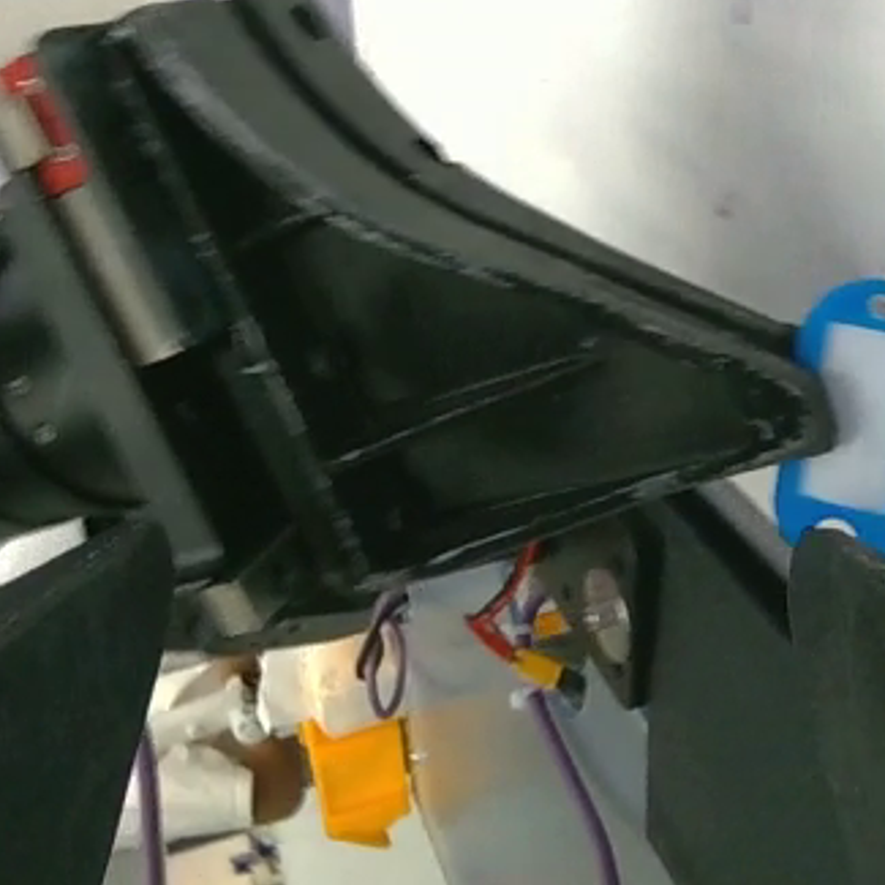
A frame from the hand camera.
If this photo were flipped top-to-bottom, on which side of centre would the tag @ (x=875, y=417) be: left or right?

right

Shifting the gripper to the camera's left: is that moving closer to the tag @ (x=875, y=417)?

no

